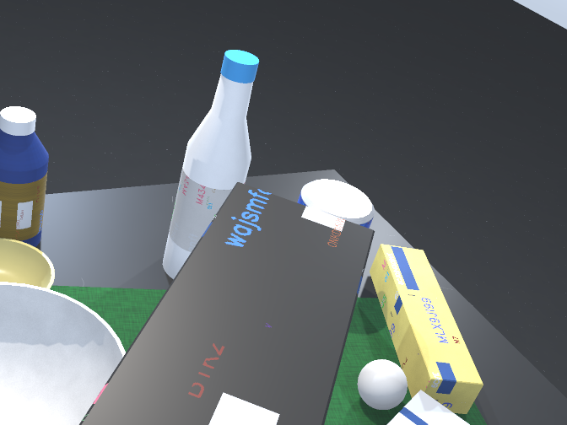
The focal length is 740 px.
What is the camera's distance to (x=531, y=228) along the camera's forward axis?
8.875ft

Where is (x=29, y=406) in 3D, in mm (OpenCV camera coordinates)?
(-191, 146, 547)

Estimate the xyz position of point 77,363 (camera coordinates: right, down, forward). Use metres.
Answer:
(-0.158, 0.116, 0.560)

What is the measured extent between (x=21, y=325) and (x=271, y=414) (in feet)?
1.352

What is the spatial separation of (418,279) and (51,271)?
36.1 cm

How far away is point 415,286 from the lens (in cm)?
74.5

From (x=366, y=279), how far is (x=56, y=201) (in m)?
0.345

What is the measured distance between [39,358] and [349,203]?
31.4 cm

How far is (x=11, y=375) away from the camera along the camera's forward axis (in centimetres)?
56.1

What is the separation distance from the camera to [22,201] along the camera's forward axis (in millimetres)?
663

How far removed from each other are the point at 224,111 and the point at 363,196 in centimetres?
17.3

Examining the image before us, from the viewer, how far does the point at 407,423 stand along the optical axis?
23.76 inches

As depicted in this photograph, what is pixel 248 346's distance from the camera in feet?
0.747

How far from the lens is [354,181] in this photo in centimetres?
266.0

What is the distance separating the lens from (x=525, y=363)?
756 millimetres

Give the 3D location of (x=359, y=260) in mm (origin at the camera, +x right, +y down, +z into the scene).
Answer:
(29, 18, 283)

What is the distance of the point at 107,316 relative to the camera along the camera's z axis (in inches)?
25.72
